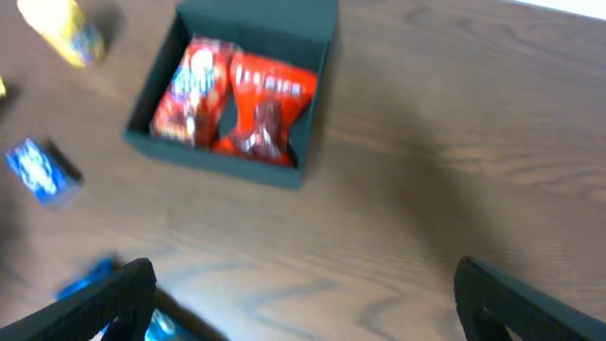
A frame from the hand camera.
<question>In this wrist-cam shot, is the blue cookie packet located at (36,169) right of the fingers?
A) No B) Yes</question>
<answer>A</answer>
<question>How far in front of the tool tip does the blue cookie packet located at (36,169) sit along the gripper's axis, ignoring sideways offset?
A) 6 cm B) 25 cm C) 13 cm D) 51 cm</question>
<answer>B</answer>
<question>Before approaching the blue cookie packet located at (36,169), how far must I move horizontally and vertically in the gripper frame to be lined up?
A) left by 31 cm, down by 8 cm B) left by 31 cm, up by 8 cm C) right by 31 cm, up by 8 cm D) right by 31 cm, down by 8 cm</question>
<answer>A</answer>
